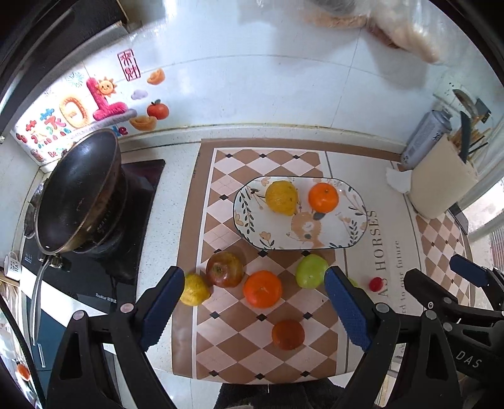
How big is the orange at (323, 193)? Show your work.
Real size ≈ 6.0 cm
Endpoints: (322, 213), (324, 182)
Size in pixels = √((324 - 322)² + (213 - 182)²) = 31 px
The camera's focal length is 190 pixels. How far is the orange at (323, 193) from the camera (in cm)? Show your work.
Depth = focal length × real size / size in pixels = 190 × 6.0 / 31 = 36.8 cm
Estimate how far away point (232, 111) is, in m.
0.416
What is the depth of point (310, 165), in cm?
44.5
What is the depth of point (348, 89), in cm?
32.9
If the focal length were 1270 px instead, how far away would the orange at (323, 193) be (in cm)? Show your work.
Depth = focal length × real size / size in pixels = 1270 × 6.0 / 31 = 245.8 cm
